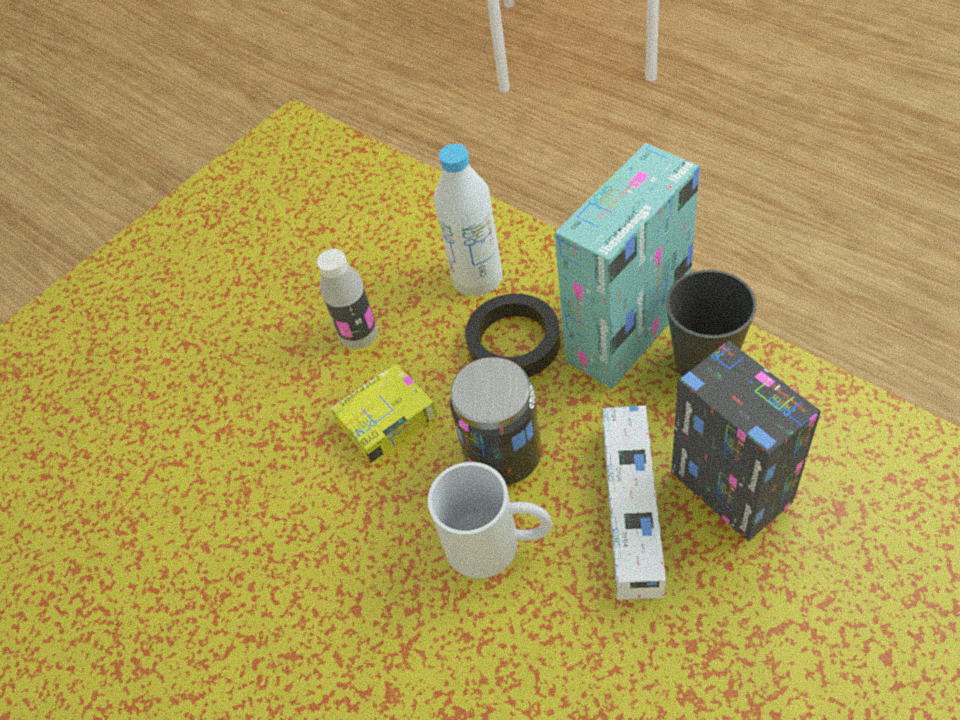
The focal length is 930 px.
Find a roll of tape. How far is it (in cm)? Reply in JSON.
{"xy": [513, 309], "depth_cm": 107.0}
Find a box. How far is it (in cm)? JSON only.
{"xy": [625, 261], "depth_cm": 86.9}
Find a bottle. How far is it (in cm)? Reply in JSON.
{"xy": [467, 224], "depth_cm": 101.2}
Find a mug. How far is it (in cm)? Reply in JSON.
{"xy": [474, 508], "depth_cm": 92.7}
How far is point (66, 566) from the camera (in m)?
0.959
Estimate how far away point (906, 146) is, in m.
2.139
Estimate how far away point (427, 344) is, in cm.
107.2
